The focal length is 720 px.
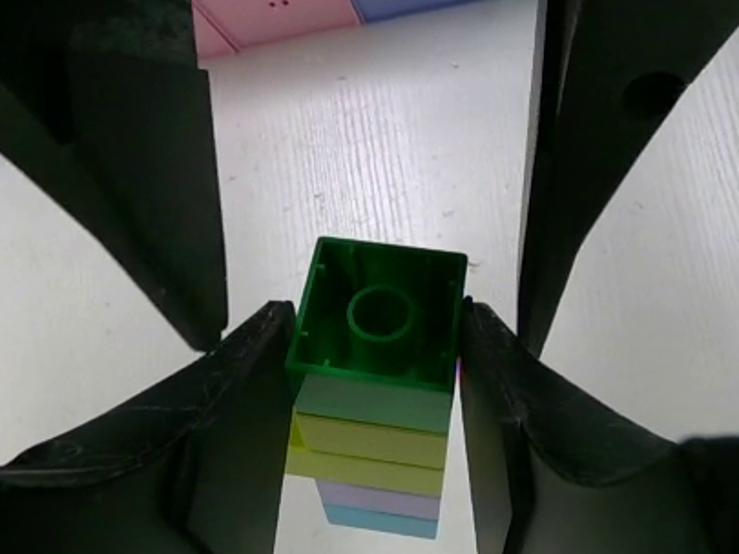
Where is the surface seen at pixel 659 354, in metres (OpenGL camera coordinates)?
(0.140, -0.037, -0.339)

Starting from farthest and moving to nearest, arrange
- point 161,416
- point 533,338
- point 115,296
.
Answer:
point 115,296, point 533,338, point 161,416

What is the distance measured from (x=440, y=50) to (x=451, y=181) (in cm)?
7.5

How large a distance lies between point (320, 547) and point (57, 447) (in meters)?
0.304

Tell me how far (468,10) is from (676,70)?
322mm

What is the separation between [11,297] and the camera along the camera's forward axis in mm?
417

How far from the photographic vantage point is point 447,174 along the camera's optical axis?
1.224ft

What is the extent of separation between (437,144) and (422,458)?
24.2cm

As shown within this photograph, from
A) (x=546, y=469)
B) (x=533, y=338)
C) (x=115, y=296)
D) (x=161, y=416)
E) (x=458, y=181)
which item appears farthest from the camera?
(x=115, y=296)

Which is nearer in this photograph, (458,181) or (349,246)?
(349,246)

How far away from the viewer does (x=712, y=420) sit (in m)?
0.331

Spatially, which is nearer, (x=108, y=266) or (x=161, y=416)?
(x=161, y=416)

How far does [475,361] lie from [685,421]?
10.31 inches

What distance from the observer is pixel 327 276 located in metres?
0.154

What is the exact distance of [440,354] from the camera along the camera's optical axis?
0.143m

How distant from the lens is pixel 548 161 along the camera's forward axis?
0.342ft

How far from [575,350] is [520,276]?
230 millimetres

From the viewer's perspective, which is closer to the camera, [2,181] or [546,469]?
[546,469]

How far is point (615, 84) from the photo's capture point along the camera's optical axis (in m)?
0.088

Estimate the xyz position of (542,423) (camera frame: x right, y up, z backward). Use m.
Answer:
(0.020, -0.017, -0.083)

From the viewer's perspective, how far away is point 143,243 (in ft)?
0.430

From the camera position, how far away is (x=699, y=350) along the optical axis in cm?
33.6

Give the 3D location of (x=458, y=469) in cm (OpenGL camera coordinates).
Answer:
(4.4, -9.4, -35.2)
